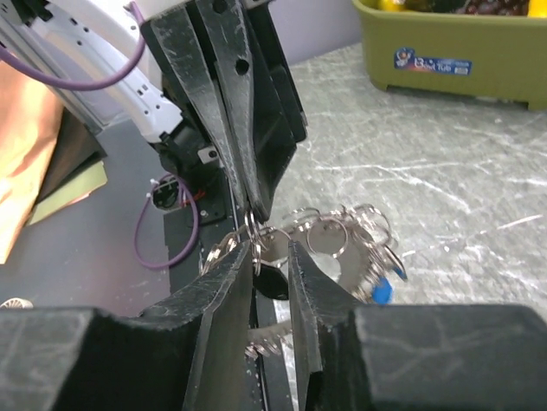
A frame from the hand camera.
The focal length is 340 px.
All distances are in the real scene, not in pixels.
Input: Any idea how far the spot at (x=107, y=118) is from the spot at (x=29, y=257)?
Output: Looks like 0.356 m.
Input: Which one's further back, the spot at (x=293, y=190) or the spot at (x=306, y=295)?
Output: The spot at (x=293, y=190) is farther.
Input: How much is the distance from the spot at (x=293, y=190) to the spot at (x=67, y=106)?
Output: Best guess: 0.562 m.
